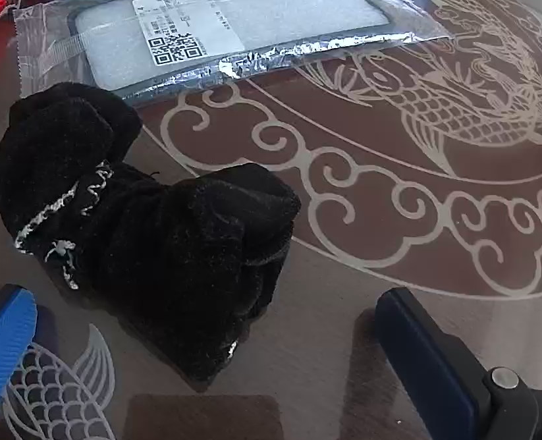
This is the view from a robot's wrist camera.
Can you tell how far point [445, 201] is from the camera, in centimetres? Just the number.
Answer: 15
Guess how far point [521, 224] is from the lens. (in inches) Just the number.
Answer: 6
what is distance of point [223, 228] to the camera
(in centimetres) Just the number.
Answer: 9
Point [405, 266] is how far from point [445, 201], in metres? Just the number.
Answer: 0.04
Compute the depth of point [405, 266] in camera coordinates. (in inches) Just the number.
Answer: 5
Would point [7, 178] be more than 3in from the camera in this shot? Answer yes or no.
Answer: Yes
